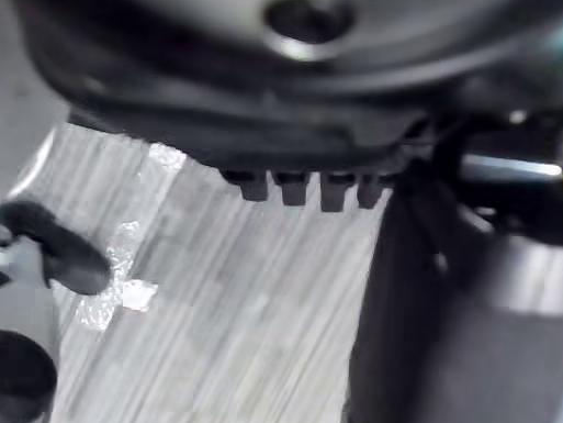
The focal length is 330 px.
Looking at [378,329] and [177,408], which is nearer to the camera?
[378,329]

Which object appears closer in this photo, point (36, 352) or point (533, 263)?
point (533, 263)

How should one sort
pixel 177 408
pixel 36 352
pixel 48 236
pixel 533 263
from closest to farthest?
pixel 533 263, pixel 36 352, pixel 48 236, pixel 177 408

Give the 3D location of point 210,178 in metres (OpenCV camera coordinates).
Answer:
(-0.129, -0.059, 0.623)

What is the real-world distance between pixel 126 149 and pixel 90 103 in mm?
577

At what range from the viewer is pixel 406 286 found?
0.053 meters

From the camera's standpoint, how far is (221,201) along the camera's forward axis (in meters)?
0.640

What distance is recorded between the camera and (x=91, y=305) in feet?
2.052

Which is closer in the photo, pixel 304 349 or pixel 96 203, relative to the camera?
pixel 96 203

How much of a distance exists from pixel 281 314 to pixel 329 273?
0.492 ft

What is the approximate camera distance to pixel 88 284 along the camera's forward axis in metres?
0.600

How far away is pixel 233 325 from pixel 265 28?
0.742 metres

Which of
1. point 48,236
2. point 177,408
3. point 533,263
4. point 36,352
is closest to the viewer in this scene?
point 533,263

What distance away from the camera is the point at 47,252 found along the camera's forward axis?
56.0cm

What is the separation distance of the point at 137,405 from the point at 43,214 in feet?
1.441

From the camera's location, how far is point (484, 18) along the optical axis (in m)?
0.040

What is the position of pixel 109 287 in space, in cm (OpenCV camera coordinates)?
(-31.2, 13.9, 62.4)

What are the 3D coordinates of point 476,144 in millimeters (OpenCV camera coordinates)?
(30, -10, 49)

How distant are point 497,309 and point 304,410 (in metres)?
1.018

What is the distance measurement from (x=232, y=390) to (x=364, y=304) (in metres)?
0.835

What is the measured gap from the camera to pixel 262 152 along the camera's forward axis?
65 mm

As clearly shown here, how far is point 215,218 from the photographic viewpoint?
64.5cm

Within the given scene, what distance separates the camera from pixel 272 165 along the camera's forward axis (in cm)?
7.3
